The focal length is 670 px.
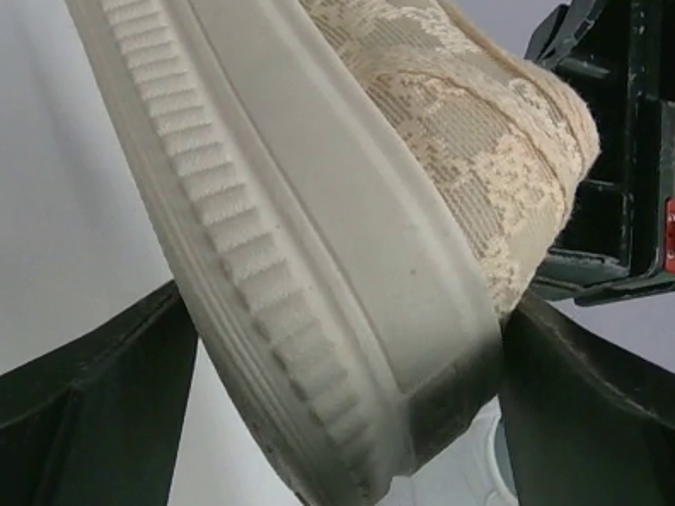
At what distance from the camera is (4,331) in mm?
301

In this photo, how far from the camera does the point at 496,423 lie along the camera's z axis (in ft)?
1.365

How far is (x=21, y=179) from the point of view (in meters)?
0.331

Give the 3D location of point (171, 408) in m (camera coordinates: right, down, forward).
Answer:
(-0.032, 0.029, 0.129)

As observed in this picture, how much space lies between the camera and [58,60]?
0.374 m

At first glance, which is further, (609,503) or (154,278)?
(154,278)

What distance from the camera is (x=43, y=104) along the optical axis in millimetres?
357

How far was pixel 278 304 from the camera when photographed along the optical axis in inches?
3.93

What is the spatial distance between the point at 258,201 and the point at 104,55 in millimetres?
37

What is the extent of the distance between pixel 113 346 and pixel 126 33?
0.051m

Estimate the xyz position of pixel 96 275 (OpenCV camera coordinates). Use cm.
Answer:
(-12.5, 1.1, 34.6)

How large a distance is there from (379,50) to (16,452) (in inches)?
3.53

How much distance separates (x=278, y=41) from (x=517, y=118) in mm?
46

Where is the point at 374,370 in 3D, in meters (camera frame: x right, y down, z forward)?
(0.006, 0.018, 0.103)

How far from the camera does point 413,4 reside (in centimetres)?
13.1

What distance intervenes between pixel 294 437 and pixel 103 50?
0.230ft

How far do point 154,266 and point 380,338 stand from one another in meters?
0.295

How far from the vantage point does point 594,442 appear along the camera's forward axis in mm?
86

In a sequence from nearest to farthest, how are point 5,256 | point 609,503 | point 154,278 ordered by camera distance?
point 609,503
point 5,256
point 154,278

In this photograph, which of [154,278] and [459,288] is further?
[154,278]

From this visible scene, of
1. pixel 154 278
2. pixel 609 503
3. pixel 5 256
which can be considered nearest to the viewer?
pixel 609 503

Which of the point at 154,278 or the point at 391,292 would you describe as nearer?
the point at 391,292

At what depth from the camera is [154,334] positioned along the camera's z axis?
117 millimetres
